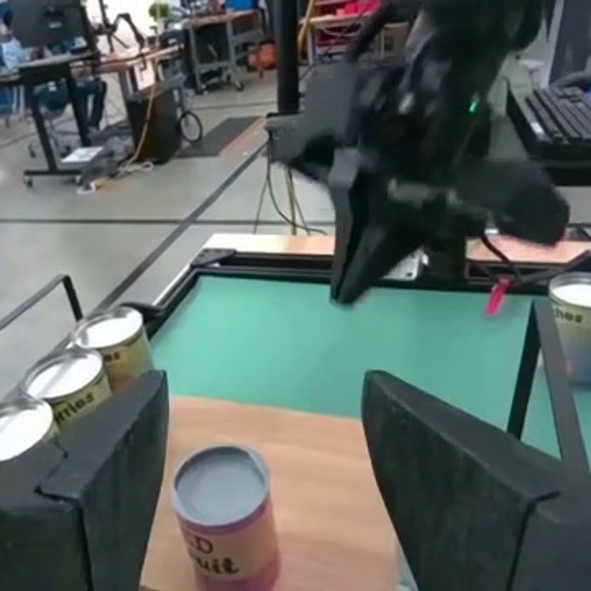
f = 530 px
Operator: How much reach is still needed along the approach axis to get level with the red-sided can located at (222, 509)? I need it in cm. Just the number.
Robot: 16.4
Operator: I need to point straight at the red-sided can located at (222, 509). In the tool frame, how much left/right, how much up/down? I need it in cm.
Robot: 0.8 left and 17.5 down
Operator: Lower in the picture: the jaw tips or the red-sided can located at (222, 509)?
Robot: the red-sided can located at (222, 509)
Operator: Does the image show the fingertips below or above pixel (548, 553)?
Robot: above
